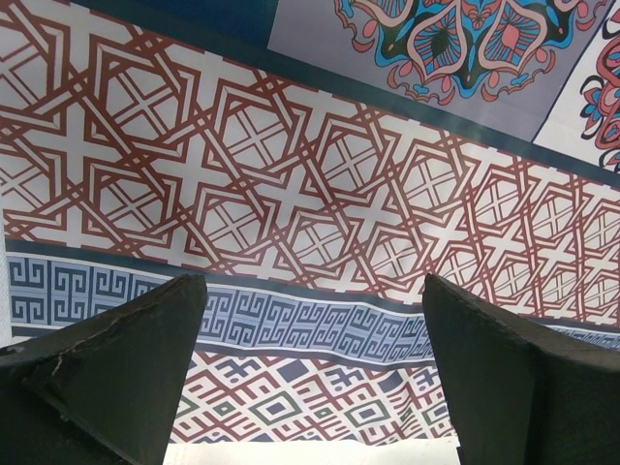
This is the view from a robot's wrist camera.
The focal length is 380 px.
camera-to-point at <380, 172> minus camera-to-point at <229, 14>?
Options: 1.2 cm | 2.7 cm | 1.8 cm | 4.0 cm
4.0 cm
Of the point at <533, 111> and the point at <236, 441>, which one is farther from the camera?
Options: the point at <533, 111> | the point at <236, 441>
the point at <236, 441>
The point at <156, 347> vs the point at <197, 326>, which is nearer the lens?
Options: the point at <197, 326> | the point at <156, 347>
the point at <156, 347>
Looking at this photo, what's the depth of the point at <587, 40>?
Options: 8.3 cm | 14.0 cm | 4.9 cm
14.0 cm
